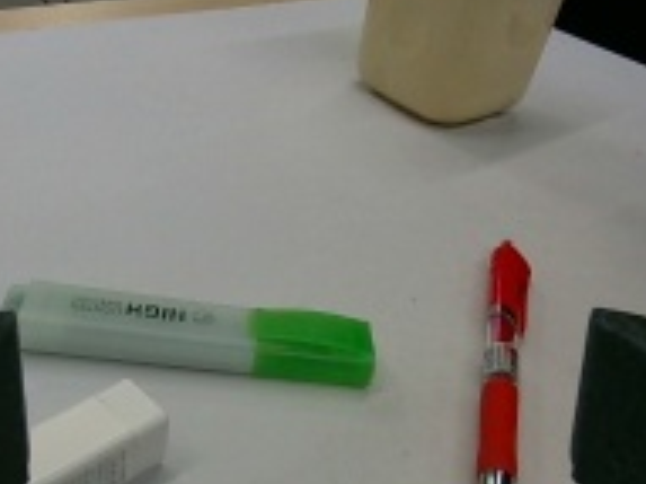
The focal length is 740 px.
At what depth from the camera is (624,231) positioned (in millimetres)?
374

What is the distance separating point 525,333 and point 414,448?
0.083 m

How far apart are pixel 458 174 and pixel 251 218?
126 mm

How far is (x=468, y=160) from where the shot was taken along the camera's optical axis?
40.7 cm

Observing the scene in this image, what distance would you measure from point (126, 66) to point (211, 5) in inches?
8.12

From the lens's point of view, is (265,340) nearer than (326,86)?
Yes

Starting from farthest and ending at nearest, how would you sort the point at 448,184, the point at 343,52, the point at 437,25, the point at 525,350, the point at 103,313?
the point at 343,52, the point at 437,25, the point at 448,184, the point at 525,350, the point at 103,313

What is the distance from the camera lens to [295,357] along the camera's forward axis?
0.234 m

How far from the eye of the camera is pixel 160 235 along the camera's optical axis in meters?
0.294

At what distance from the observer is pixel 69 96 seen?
0.382 metres

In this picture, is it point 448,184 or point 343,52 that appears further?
point 343,52

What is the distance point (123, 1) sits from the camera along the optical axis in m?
0.583

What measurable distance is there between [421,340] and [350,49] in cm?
30.6

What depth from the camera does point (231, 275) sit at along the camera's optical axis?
0.920 feet

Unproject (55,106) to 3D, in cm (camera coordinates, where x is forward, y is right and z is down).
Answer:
(36.9, -13.7, -6.9)

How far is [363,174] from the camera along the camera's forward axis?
1.220ft

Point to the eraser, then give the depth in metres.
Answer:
(93,458), 0.176 metres

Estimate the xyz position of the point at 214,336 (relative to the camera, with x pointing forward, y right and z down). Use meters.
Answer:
(0.231, -0.035, 0.030)
